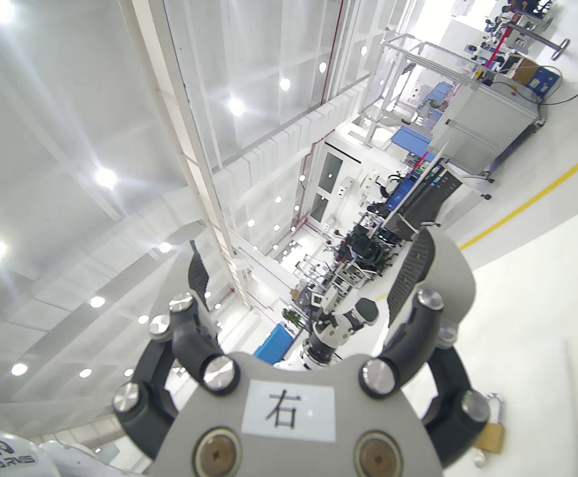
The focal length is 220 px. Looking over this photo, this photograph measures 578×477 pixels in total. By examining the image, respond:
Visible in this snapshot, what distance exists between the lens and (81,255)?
9.220 ft

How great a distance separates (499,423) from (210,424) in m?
0.386

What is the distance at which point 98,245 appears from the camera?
2.925 m

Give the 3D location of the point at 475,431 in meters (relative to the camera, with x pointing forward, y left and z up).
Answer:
(0.061, -0.061, -0.067)

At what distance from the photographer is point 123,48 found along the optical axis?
7.383 ft

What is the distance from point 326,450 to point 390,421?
2.0cm

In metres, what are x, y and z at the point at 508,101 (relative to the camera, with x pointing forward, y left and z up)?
(2.009, -2.239, 1.261)

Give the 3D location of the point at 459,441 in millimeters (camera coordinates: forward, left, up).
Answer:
(60, -55, -69)

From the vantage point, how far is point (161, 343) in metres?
0.088

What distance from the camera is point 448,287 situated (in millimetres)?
94

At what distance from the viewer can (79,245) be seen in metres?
2.864

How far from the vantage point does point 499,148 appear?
7.506 feet

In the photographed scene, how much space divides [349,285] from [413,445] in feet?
19.583

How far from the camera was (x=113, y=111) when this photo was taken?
2510mm

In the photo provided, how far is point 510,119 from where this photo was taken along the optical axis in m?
2.081
